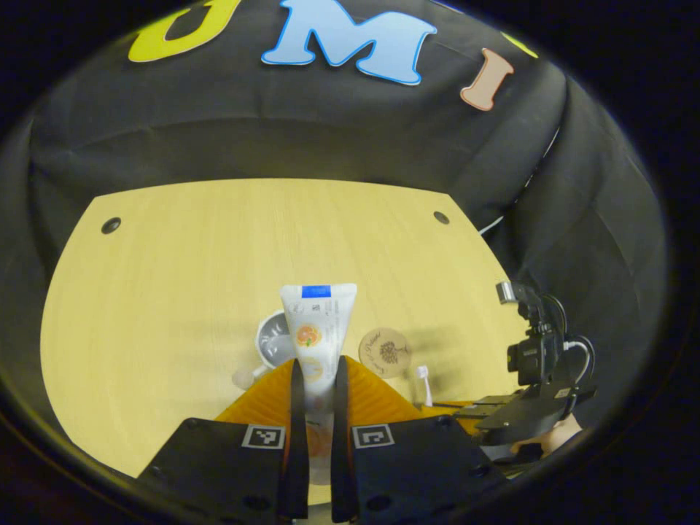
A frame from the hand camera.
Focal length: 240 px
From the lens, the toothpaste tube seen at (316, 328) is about 12.6 cm away.
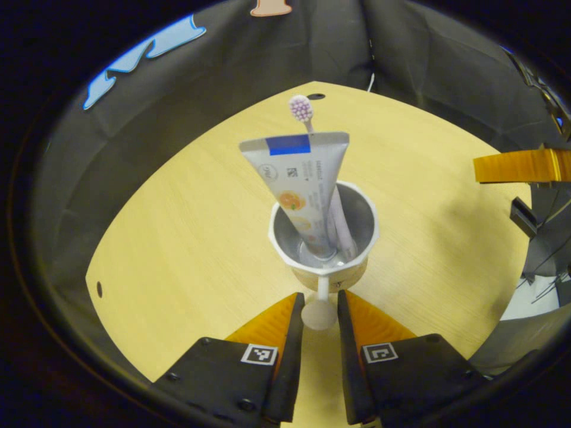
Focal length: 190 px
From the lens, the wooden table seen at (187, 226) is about 29.3 cm away.
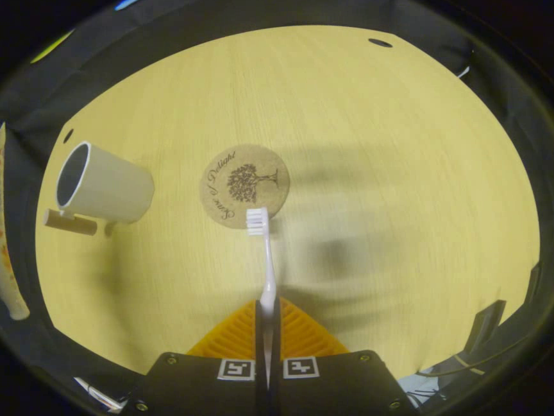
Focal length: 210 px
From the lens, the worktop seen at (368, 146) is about 20.4 cm away.
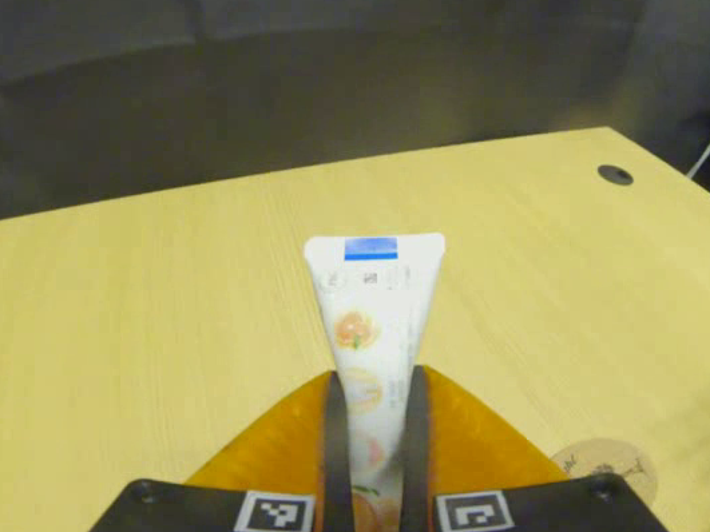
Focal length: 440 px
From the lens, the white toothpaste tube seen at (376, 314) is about 13.4 cm away.
